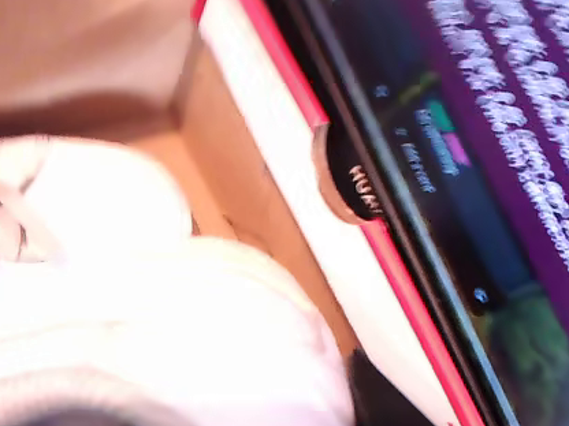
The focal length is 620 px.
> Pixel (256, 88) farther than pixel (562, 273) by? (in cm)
7.6 centimetres.
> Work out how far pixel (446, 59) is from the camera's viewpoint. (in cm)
Pixel (446, 59) sits about 19.7 centimetres away.
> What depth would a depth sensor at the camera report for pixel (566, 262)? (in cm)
Its depth is about 17.5 centimetres.
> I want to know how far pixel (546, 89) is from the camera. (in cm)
It's 17.2 centimetres away.
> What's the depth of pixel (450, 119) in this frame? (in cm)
It's about 19.8 centimetres away.
